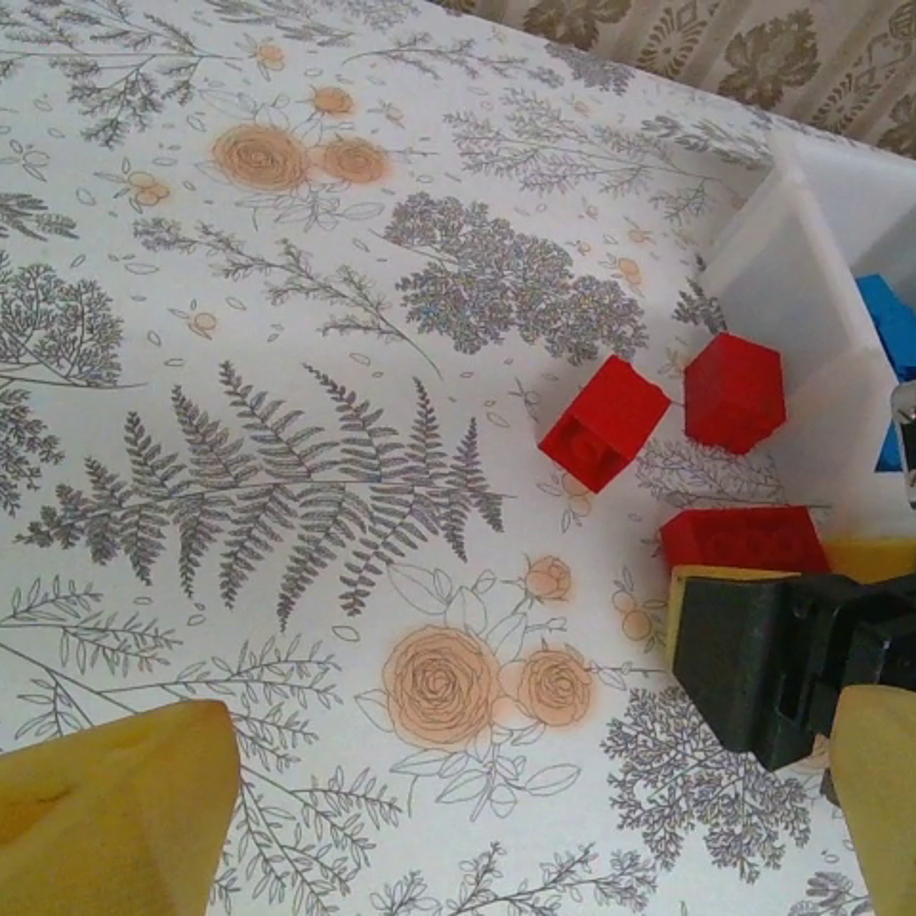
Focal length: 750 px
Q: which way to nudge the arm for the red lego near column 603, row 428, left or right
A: Right.
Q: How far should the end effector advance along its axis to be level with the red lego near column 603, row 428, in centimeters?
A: About 19 centimeters.
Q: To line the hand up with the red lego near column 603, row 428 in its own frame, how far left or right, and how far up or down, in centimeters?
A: Right 3 centimeters, then down 4 centimeters.
